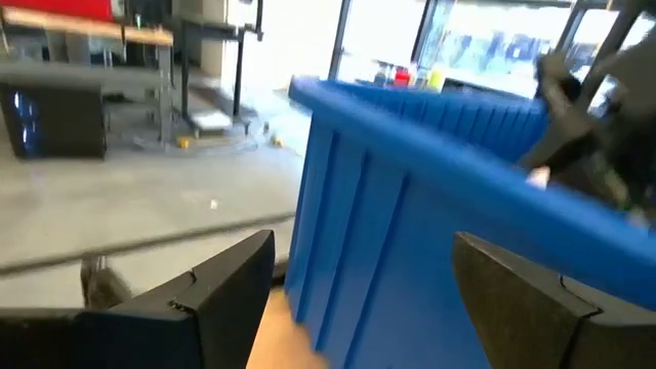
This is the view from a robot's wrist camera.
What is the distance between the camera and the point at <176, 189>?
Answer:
Around 2096 millimetres.
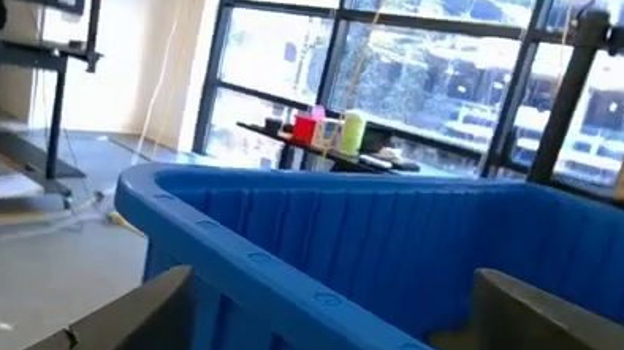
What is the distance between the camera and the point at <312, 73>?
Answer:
Around 4452 millimetres.
